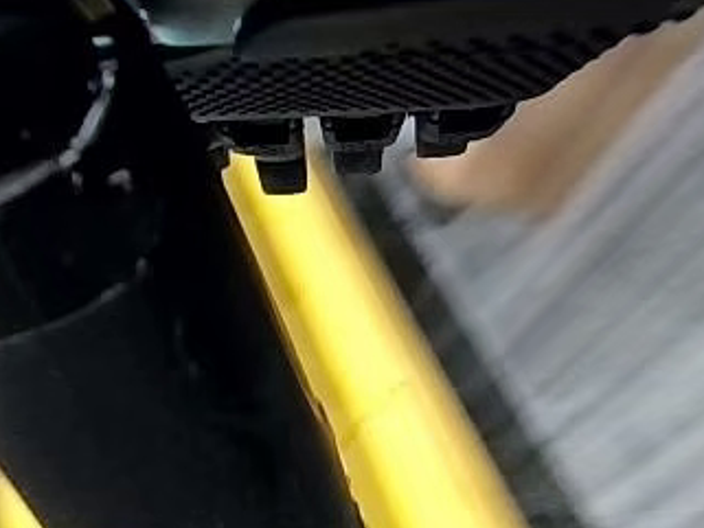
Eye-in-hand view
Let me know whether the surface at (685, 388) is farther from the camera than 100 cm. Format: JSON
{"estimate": false}
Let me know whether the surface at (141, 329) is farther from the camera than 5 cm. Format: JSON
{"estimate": true}
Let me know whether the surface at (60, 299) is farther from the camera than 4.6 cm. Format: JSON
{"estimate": true}
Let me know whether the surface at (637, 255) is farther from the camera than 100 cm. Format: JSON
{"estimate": false}
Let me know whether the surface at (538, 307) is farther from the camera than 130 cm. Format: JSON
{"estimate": false}
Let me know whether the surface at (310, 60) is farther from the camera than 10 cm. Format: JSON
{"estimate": false}
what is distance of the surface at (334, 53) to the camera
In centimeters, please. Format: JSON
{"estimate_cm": 7.0}
